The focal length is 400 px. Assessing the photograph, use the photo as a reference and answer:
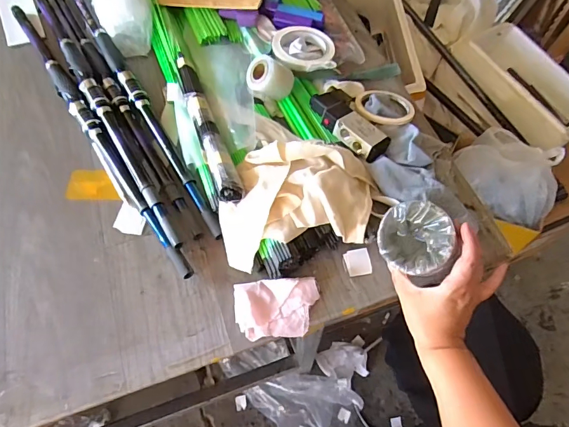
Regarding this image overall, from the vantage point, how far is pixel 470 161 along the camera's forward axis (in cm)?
86.7

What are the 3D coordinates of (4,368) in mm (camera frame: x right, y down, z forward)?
(-314, 175, 464)

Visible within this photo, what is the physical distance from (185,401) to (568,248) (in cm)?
133.9

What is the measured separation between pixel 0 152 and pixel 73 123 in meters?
0.110

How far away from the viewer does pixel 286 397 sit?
1146 millimetres

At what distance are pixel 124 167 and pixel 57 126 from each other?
0.532ft

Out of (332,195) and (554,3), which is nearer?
(332,195)

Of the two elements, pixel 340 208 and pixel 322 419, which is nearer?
pixel 340 208

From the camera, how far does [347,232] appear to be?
0.499m

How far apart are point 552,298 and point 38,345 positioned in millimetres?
1418

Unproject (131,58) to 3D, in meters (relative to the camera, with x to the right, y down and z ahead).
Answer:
(-0.264, -0.269, 0.706)

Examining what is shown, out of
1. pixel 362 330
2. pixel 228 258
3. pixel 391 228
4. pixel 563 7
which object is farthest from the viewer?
pixel 563 7

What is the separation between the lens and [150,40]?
0.703m

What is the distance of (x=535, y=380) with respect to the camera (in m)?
0.755

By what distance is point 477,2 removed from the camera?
106.1 cm

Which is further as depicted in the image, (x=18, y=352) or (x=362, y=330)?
(x=362, y=330)

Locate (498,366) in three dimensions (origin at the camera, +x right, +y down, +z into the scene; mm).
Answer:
(407, 291, 749)

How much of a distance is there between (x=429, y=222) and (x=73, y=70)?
59.0 cm

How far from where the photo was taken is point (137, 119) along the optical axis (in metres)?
0.623

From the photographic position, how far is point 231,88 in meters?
0.613

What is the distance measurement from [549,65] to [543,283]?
0.717 metres

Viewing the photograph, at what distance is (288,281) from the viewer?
1.595 ft

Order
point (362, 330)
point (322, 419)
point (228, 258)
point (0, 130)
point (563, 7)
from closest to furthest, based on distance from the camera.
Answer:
point (228, 258)
point (0, 130)
point (322, 419)
point (362, 330)
point (563, 7)
